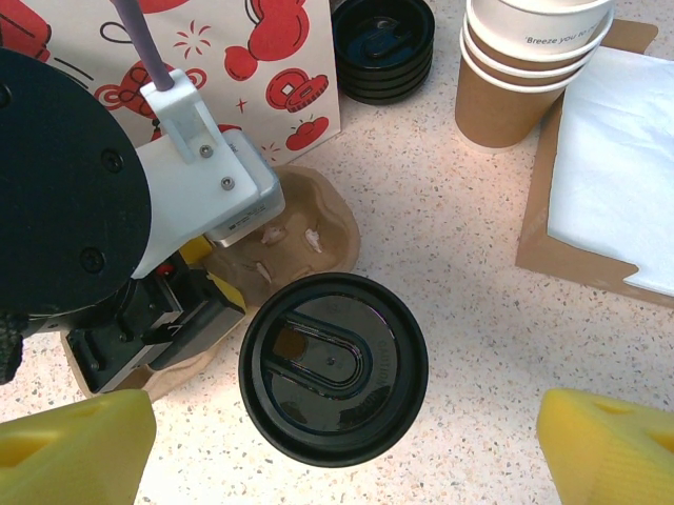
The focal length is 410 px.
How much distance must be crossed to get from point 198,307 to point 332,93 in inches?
8.02

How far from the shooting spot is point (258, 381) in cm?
18.1

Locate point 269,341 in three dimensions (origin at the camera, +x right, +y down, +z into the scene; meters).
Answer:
(-0.032, 0.039, 0.188)

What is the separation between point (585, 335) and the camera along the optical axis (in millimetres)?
296

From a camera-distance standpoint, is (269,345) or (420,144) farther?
(420,144)

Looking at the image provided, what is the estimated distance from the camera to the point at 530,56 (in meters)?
0.24

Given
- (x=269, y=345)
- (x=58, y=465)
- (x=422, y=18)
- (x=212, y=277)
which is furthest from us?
(x=422, y=18)

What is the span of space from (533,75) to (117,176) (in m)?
0.25

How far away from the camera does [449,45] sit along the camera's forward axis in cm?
40.0

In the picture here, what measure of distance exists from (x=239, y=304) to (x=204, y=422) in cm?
10.6

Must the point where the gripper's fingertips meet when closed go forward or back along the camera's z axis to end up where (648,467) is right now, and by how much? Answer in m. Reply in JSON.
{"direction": "back", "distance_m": 0.031}

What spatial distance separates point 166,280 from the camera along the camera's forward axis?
0.19m

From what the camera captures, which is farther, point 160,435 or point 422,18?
point 422,18

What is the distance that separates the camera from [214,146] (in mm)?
179

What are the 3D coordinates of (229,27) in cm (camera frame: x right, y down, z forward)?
(-6.2, -12.9, 23.0)

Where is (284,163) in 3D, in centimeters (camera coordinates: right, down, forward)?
(-4.7, -8.1, 35.9)

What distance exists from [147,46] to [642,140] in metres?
0.35

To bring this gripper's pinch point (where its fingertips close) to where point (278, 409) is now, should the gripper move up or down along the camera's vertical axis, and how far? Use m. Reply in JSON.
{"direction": "down", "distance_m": 0.031}

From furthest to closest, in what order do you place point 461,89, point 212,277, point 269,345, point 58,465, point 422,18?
point 422,18, point 461,89, point 212,277, point 269,345, point 58,465

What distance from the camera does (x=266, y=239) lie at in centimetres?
32.9

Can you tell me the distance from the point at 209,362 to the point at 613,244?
0.971 feet

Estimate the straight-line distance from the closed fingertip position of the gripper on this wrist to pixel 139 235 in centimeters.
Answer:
7.0

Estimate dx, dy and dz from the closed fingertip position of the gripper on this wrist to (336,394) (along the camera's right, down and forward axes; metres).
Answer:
(-0.002, 0.025, 0.086)

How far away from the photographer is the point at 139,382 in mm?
242

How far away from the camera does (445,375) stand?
11.49 inches

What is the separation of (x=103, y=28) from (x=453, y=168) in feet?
0.87
